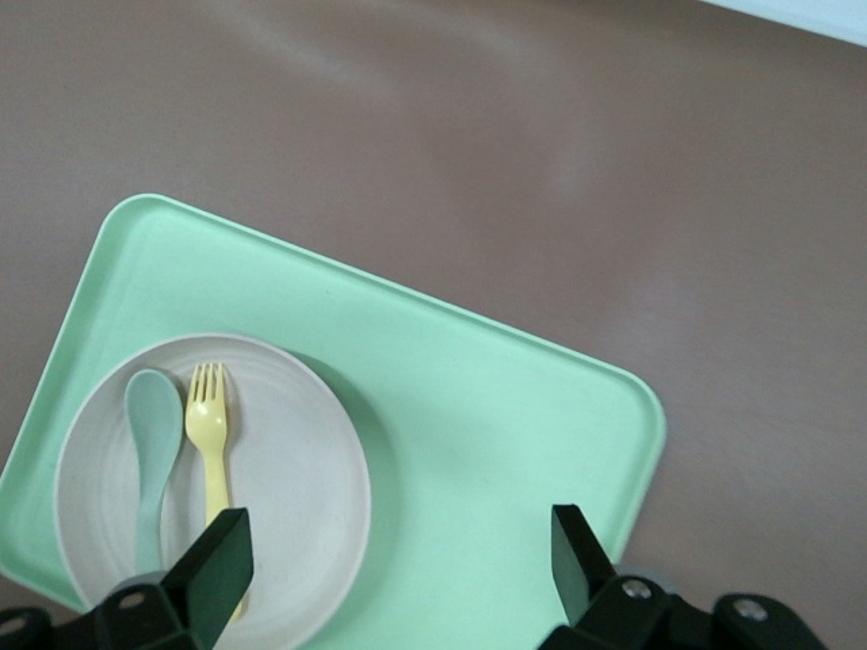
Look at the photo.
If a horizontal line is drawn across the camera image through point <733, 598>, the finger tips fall above it.
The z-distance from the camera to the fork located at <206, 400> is 0.329m.
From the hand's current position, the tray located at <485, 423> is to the right.
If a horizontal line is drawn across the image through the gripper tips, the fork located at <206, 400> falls above it.
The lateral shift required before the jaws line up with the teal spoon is 0.165m to the left.
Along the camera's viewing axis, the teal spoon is 0.328m out.
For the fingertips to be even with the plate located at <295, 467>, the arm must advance 0.160m.
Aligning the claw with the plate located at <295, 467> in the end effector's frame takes 0.076m to the left and 0.047m down.
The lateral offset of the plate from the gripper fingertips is 0.076m to the left.
